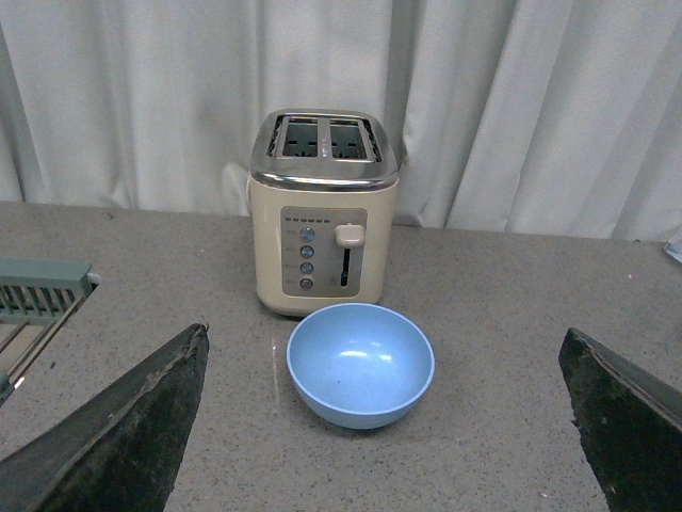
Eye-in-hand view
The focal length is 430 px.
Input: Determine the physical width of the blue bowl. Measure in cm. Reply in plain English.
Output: That'd be about 13.5 centimeters.
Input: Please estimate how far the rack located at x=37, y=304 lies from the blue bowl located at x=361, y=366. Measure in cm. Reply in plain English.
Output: I'd say 45.8 centimeters.
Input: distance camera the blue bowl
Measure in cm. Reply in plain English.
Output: The blue bowl sits about 44.6 centimeters away.
